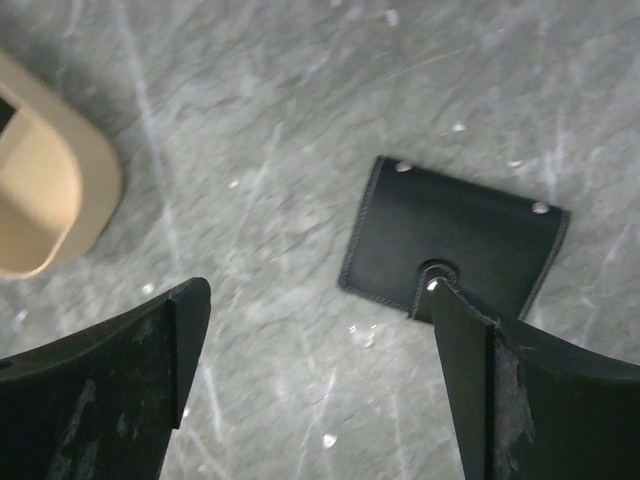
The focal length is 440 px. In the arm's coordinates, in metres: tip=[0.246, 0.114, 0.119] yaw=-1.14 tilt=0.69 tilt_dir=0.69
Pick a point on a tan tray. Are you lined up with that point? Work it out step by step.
Tan tray: at (27, 215)
Going straight down, the gripper lands at: (363, 236)
Gap right in the picture ≈ -0.231 m
Gap up in the picture ≈ 0.004 m
Picture right, in the arm's axes = (cos(yaw), sin(yaw)) = (cos(-1.14), sin(-1.14)) = (0.418, -0.909)
Picture up, in the arm's axes = (-sin(yaw), cos(yaw)) = (0.909, 0.418)
Move = gap right · picture right + gap up · picture up = -0.231 · (0.418, -0.909) + 0.004 · (0.909, 0.418) = (-0.093, 0.212) m
Goal = tip + move = (0.246, 0.114) + (-0.093, 0.212) = (0.153, 0.326) m
Length of the move = √((-0.093)² + 0.212²) = 0.232 m
Lined up (within 0.02 m)? 0.232 ≥ 0.02, so no
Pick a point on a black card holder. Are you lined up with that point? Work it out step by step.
Black card holder: at (445, 229)
Going straight down, the gripper lands at: (363, 236)
Gap right in the picture ≈ 0.044 m
Gap up in the picture ≈ 0.005 m
Picture right, in the arm's axes = (cos(yaw), sin(yaw)) = (cos(-1.14), sin(-1.14)) = (0.418, -0.909)
Picture up, in the arm's axes = (-sin(yaw), cos(yaw)) = (0.909, 0.418)
Move = gap right · picture right + gap up · picture up = 0.044 · (0.418, -0.909) + 0.005 · (0.909, 0.418) = (0.023, -0.038) m
Goal = tip + move = (0.246, 0.114) + (0.023, -0.038) = (0.269, 0.076) m
Length of the move = √(0.023² + (-0.038)²) = 0.044 m
Lined up (within 0.02 m)? 0.044 ≥ 0.02, so no
